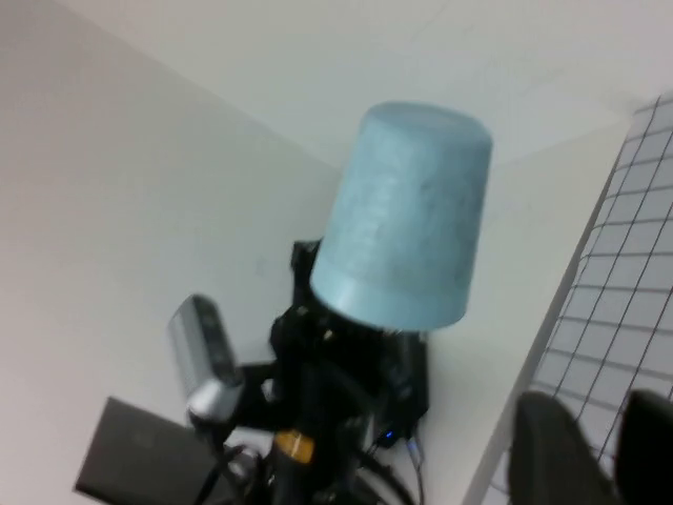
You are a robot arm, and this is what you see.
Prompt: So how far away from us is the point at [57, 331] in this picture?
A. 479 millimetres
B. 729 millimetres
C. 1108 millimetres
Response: C.

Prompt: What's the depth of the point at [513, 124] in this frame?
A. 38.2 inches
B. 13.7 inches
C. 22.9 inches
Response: A.

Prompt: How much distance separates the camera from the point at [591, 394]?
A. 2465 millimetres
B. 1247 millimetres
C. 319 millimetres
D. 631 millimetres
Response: D.

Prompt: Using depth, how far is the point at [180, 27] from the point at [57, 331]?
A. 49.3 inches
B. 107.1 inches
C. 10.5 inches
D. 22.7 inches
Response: D.

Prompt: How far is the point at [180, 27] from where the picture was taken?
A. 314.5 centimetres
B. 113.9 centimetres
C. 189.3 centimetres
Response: B.

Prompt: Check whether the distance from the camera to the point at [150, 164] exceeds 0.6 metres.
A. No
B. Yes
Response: B.

